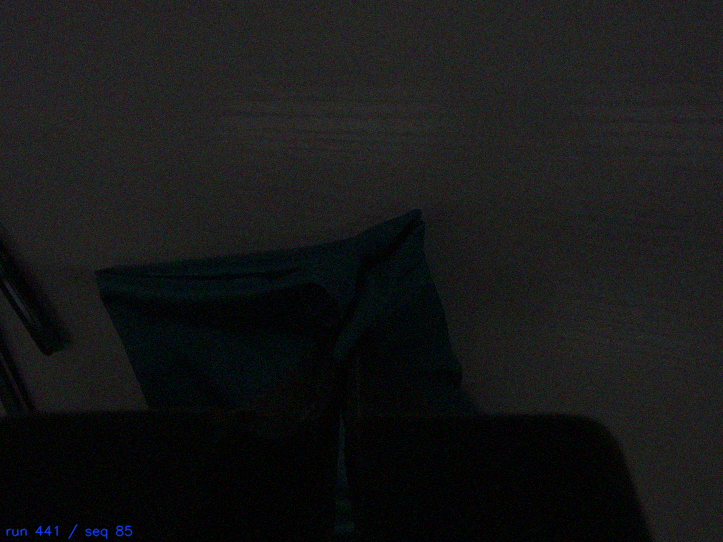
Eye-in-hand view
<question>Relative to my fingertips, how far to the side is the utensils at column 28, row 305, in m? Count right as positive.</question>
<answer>-0.172</answer>
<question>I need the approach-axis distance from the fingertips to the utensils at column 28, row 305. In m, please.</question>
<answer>0.058</answer>
